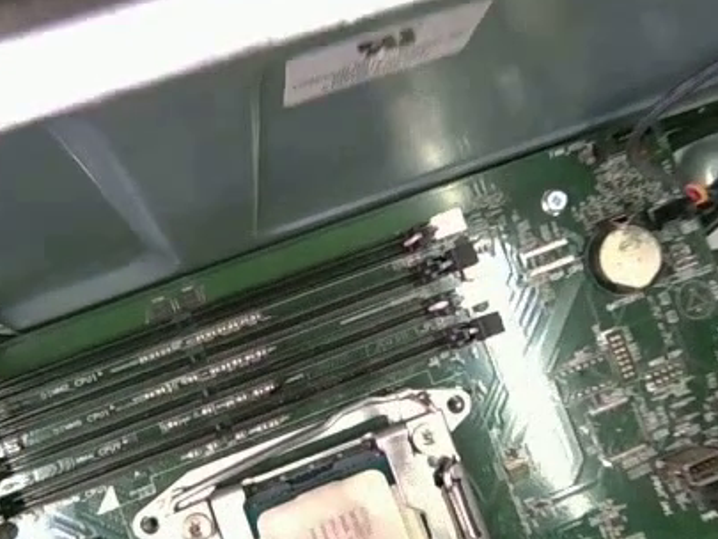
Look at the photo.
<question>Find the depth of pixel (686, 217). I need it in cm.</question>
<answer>21.7</answer>
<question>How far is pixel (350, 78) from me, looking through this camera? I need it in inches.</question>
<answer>4.2</answer>
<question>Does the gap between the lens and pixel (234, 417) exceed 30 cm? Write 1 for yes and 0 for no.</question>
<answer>0</answer>
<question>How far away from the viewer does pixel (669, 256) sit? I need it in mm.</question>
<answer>226</answer>
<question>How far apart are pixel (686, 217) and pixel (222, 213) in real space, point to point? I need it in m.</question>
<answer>0.142</answer>
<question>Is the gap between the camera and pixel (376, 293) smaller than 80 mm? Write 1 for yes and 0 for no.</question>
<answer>0</answer>
